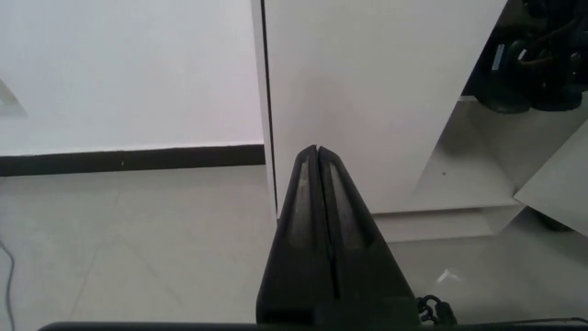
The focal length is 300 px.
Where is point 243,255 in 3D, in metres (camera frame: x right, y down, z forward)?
(-0.096, 0.173, 0.594)

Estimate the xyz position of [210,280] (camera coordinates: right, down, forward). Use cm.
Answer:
(-15.2, 21.4, 56.3)

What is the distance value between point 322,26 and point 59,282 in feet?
2.14

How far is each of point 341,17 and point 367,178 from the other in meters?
0.24

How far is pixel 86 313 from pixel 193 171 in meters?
0.34

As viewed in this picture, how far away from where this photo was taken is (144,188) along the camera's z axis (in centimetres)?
67.9

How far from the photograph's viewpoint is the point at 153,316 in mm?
521

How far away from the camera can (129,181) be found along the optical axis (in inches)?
27.19

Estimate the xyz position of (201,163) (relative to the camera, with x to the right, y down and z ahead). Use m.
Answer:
(-0.212, -0.013, 0.705)

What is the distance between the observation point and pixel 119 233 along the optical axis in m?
0.62

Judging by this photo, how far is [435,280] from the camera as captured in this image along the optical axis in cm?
57.0

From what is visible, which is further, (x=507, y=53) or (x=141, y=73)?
(x=141, y=73)

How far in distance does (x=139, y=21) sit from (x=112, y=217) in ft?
1.33

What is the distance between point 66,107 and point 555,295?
40.34 inches

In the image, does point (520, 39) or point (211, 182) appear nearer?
point (520, 39)

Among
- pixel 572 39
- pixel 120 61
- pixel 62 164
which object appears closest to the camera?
pixel 572 39

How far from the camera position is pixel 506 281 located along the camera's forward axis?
1.868 ft

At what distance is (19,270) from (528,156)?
0.96 meters

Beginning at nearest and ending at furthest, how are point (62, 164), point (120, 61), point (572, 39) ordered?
1. point (572, 39)
2. point (120, 61)
3. point (62, 164)

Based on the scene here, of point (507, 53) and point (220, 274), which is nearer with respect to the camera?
point (507, 53)

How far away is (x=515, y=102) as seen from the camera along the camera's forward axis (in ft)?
1.22

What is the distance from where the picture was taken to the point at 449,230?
62.5 centimetres

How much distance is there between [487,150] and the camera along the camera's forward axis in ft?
1.89
